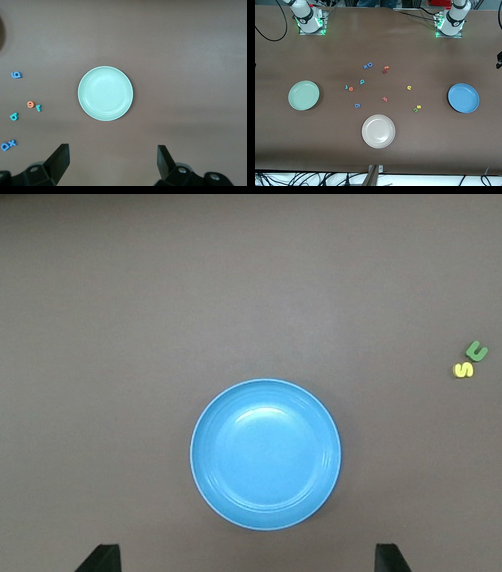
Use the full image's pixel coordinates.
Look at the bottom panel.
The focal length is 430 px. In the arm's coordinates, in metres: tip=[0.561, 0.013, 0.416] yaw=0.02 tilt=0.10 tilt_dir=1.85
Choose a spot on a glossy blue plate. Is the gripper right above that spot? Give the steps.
Glossy blue plate: at (267, 453)
Spot straight below the gripper: (277, 437)
Error right in the picture ≈ -0.014 m
Error up in the picture ≈ -0.022 m
Picture right, in the arm's axes = (cos(yaw), sin(yaw)) = (cos(0.02), sin(0.02)) = (1.000, 0.020)
Picture up, in the arm's axes = (-sin(yaw), cos(yaw)) = (-0.020, 1.000)
Move = error right × picture right + error up × picture up = -0.014 × (1.000, 0.020) + (-0.022) × (-0.020, 1.000) = (-0.014, -0.022) m
New position = tip + move = (0.561, 0.013) + (-0.014, -0.022) = (0.547, -0.009) m
Distance to move = √((-0.014)² + (-0.022)²) = 0.026 m
Lined up (within 0.02 m)? 0.026 ≥ 0.02, so no
